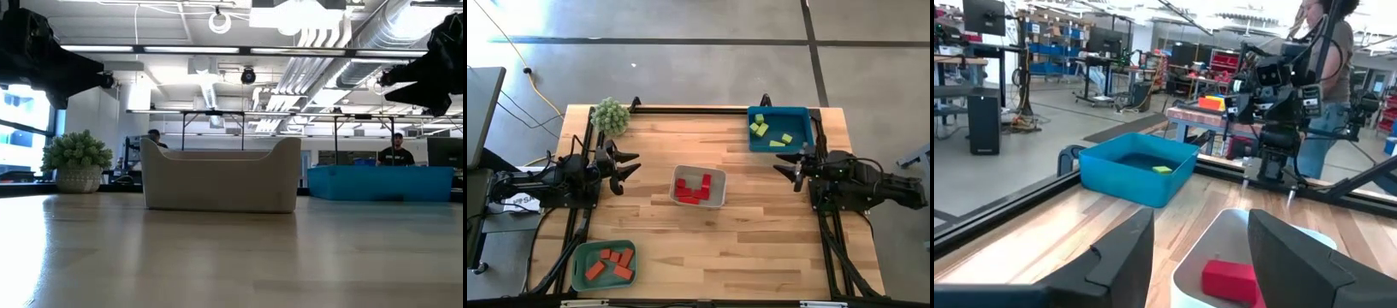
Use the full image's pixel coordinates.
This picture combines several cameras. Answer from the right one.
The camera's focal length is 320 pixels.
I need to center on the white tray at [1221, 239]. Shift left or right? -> right
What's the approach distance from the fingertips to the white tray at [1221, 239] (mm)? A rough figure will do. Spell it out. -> two hundred sixty-two millimetres
